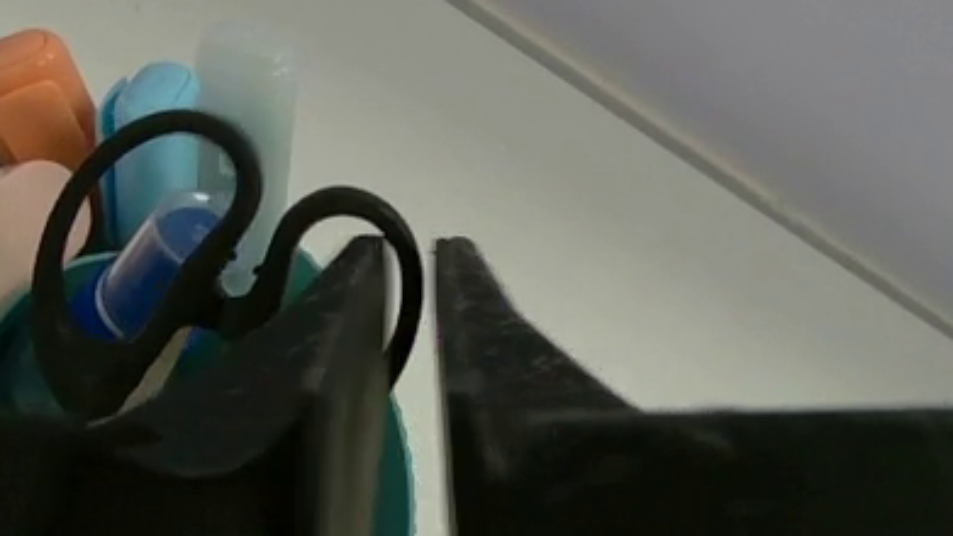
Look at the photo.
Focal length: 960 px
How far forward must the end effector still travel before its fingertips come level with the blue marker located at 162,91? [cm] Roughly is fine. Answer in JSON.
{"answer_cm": 5}
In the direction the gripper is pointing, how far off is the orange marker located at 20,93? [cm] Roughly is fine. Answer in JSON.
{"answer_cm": 5}
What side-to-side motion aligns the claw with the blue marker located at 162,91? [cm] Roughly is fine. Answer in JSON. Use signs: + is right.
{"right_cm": -5}
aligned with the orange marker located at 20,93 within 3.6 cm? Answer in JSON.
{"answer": false}
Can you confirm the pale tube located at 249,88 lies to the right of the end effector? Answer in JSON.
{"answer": false}
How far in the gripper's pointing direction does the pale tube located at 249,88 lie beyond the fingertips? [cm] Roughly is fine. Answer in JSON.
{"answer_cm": 6}
